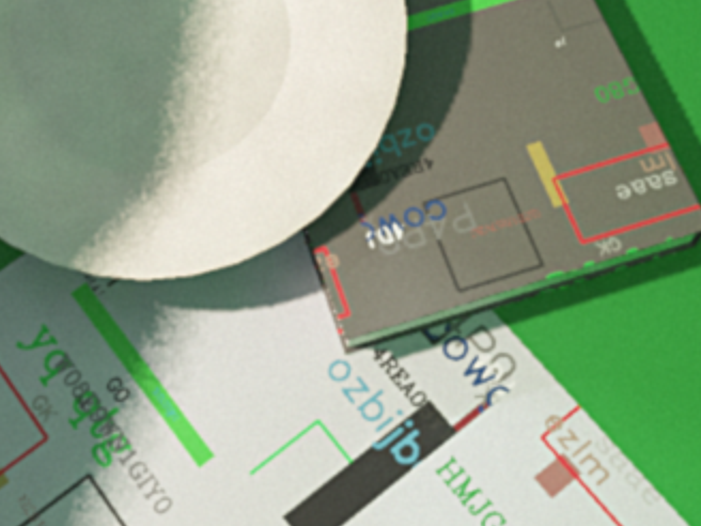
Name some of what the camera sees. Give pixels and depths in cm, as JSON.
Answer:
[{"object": "plate", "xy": [146, 33], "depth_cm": 40.4}, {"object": "book", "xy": [492, 112], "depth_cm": 41.0}]

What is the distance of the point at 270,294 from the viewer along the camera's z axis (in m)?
0.403

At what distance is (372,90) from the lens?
394 millimetres

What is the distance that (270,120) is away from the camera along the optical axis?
15.84 inches

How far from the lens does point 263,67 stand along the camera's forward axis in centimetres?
40.6

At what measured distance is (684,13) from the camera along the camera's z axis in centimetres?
44.4

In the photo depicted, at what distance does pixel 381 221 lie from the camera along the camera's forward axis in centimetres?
39.5

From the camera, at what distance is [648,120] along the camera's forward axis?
0.409 metres

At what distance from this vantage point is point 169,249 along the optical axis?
1.247 feet
